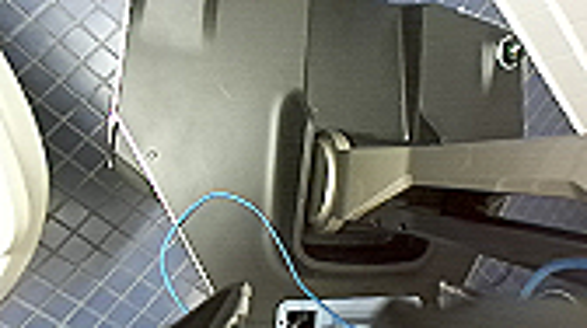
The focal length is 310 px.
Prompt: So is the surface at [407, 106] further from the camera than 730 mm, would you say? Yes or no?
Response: no

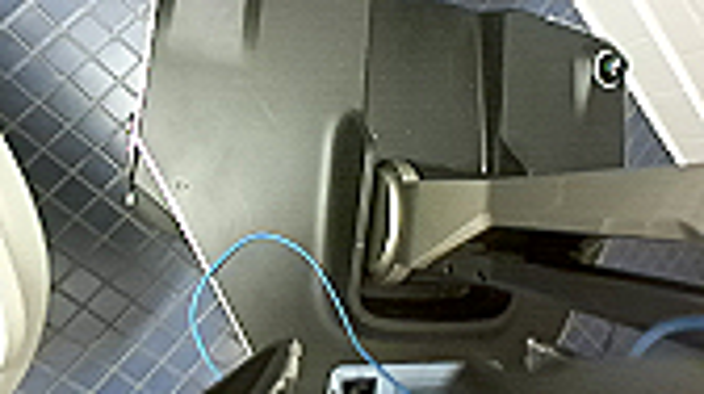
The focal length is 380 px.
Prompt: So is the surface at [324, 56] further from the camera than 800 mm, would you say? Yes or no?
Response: no

